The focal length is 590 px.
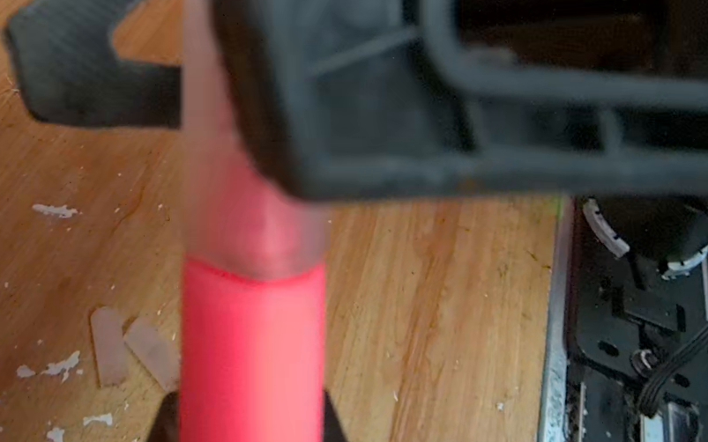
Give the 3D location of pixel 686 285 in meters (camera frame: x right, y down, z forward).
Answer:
(0.189, 0.029, 0.412)

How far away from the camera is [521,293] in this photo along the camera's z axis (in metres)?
0.394

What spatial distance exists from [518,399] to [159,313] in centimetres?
19.6

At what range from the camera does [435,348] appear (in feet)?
1.199

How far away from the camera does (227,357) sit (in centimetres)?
5.9

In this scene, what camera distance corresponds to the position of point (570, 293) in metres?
0.402

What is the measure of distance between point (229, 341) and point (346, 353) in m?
0.300

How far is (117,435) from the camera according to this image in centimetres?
30.7

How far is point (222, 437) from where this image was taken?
61 millimetres

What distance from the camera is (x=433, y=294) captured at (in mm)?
381

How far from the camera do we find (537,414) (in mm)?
362

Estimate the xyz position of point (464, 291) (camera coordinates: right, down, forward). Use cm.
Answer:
(6.1, 3.5, 38.6)

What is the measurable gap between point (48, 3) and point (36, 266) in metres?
0.301

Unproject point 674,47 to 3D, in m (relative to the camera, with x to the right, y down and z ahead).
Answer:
(0.037, -0.020, 0.077)

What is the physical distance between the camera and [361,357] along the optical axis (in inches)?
13.93
